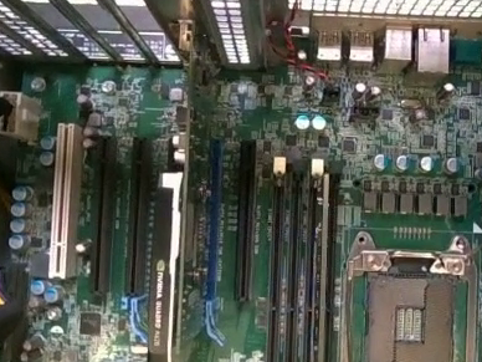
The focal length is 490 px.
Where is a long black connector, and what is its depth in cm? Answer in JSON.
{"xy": [247, 159], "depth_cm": 27.8}
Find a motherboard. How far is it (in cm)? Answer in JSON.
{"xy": [229, 234], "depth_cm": 28.1}
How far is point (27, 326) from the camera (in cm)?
27.7
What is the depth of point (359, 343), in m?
0.277
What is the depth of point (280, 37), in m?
0.263
